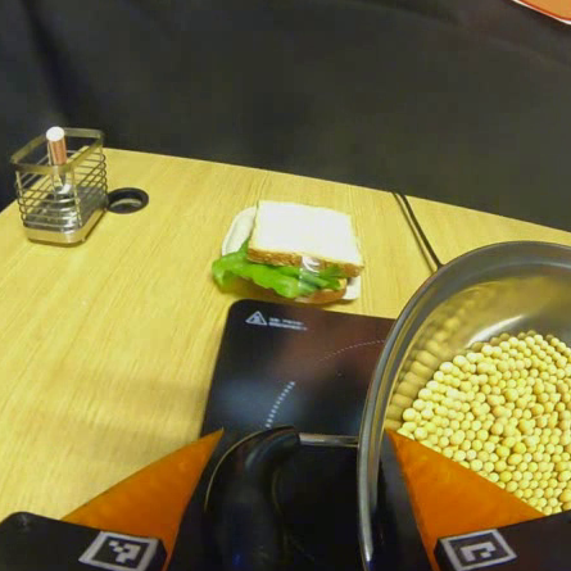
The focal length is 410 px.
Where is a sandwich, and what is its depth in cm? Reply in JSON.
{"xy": [297, 257], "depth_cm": 35.7}
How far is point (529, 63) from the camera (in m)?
0.462
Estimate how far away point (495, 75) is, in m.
0.487
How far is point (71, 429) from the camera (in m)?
0.216
